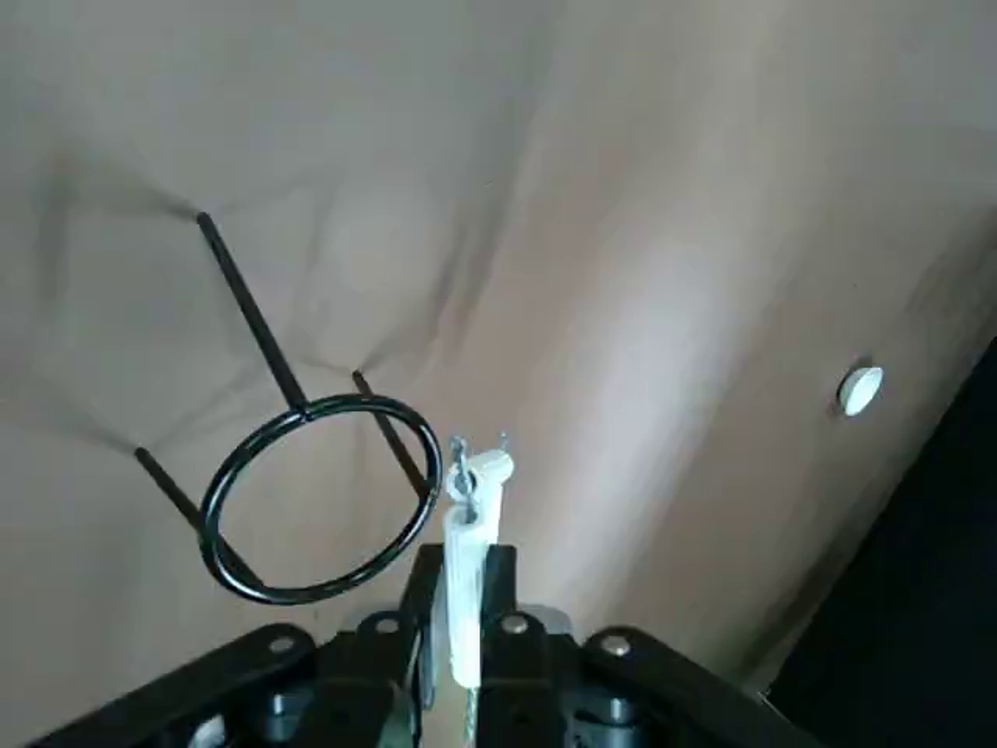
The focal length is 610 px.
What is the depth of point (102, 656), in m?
0.32
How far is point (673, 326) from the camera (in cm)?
47.4
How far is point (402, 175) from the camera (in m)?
0.29
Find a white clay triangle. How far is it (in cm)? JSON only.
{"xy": [466, 539], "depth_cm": 14.3}
